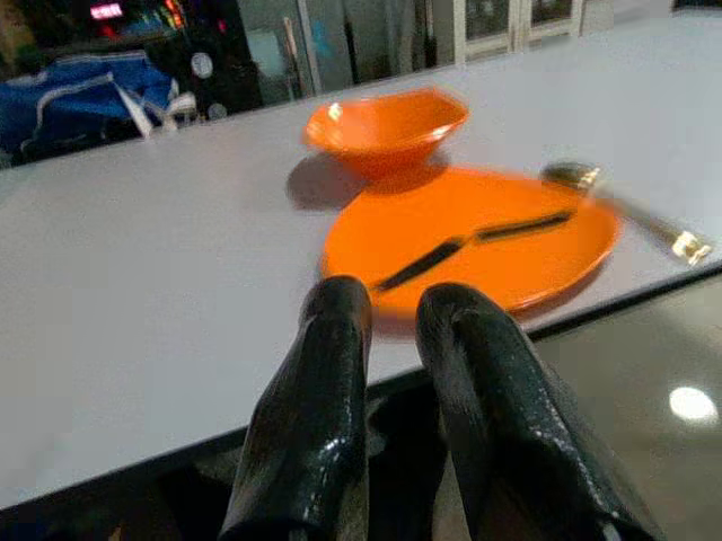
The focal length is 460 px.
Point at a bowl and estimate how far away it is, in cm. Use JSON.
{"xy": [367, 123], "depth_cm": 56.4}
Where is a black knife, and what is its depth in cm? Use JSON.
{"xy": [452, 245], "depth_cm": 35.9}
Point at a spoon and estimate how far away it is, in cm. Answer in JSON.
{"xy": [582, 177], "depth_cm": 41.1}
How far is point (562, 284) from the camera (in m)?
0.30
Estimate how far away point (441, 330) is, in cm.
8.3
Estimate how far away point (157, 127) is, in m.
0.85
